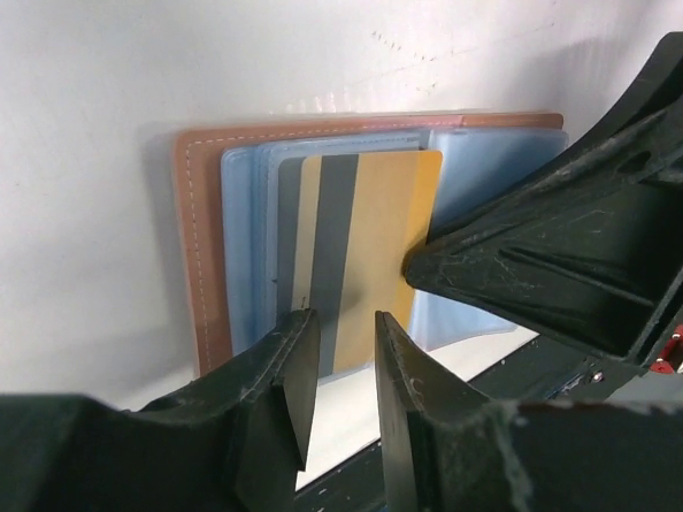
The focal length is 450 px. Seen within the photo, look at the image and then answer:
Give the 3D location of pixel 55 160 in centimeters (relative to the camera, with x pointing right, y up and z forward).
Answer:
(-7.1, 2.4, 11.4)

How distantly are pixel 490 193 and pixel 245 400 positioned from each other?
0.469 feet

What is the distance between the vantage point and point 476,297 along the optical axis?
0.17 meters

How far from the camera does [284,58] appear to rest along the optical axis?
128 mm

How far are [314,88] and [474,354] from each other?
0.17m

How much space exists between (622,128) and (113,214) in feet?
0.53

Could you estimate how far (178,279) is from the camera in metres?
0.14

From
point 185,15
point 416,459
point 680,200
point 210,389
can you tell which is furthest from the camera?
point 680,200

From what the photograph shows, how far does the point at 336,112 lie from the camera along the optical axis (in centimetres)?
14.2

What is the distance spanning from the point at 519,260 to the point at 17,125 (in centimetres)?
15.1

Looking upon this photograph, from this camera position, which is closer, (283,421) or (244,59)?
(283,421)

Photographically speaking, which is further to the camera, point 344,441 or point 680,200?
point 344,441

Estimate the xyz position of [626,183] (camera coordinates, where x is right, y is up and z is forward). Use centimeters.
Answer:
(8.6, 2.2, 13.3)

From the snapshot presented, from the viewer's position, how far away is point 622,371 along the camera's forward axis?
13.59 inches

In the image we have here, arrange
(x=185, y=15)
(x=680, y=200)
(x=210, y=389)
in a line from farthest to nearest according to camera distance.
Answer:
(x=680, y=200), (x=185, y=15), (x=210, y=389)

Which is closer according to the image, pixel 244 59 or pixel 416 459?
pixel 416 459

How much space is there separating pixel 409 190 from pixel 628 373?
311mm

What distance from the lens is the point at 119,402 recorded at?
0.15 m

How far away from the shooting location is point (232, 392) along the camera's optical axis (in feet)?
0.26

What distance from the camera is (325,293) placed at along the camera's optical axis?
16.2 cm

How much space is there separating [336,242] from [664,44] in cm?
13.2

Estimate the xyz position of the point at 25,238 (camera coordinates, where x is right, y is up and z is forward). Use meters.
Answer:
(-0.082, 0.004, 0.118)

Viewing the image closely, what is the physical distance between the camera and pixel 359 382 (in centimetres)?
20.4
